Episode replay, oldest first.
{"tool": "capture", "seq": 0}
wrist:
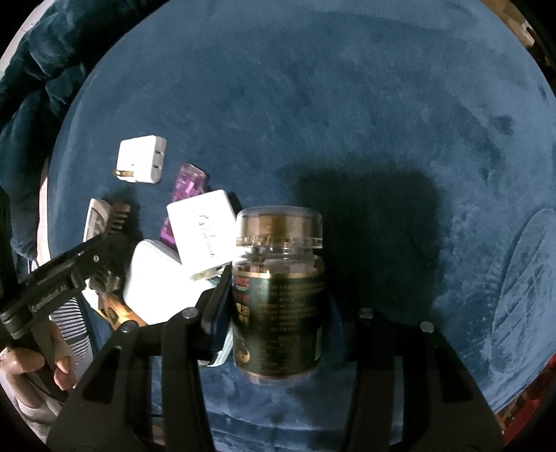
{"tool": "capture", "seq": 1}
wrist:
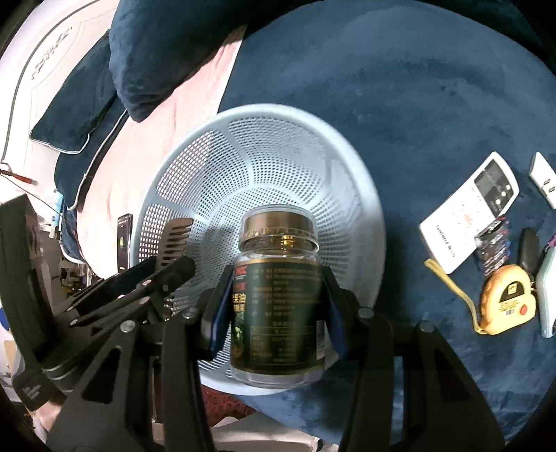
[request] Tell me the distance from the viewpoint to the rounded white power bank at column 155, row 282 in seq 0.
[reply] Approximately 0.132 m.
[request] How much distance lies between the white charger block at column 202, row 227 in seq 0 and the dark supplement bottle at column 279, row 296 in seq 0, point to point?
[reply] Approximately 0.064 m.
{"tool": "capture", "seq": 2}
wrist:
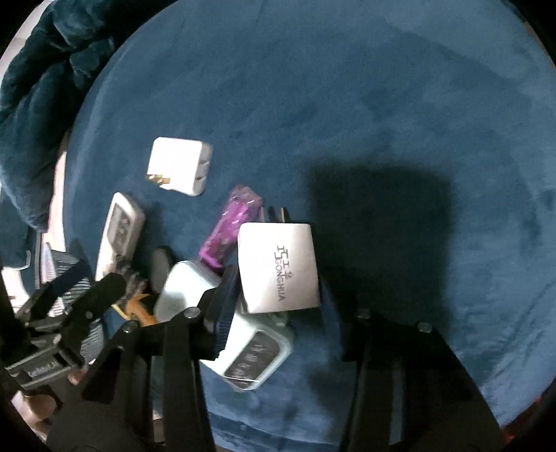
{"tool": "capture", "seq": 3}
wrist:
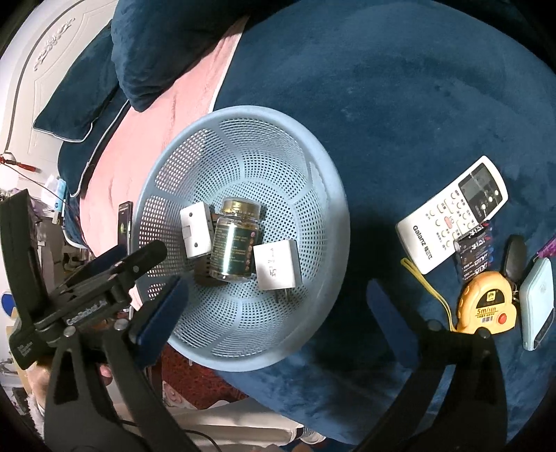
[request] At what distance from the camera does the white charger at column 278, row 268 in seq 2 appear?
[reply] Approximately 0.111 m.
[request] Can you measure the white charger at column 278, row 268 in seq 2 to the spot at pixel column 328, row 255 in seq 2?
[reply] Approximately 0.032 m.
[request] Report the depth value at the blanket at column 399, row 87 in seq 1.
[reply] Approximately 0.190 m.
